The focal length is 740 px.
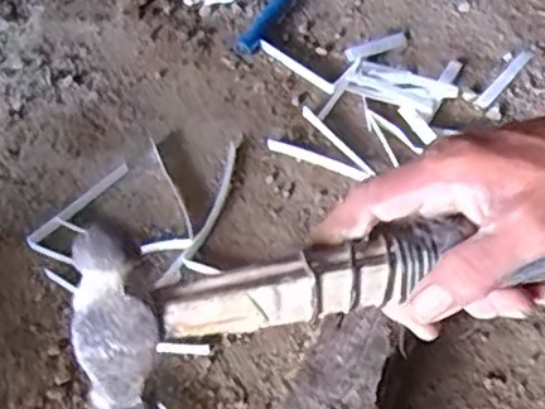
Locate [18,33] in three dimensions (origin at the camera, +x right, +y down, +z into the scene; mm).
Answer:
(-265, -181, 789)

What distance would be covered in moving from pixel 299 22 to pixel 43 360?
41.7cm

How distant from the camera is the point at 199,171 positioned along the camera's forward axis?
0.656m

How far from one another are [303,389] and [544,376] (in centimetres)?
17.3

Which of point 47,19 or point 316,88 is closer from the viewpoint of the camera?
point 316,88

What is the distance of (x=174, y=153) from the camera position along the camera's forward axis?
66.9 cm

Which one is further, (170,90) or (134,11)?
(134,11)

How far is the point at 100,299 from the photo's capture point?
297mm

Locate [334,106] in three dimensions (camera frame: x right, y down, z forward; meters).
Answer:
(0.059, -0.092, 0.683)

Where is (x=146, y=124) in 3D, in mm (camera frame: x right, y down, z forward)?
(-114, -75, 689)

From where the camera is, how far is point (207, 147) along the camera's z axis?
674 mm

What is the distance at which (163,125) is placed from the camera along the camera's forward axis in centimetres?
69.0

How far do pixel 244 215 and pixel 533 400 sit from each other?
267 millimetres

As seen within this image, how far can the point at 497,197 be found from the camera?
31.7cm

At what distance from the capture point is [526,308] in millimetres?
346

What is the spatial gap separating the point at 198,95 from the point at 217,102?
0.068ft

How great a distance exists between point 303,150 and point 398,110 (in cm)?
9.9

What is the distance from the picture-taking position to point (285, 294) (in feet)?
1.045

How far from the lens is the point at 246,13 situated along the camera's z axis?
0.788 meters

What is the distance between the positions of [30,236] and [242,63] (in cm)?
25.8
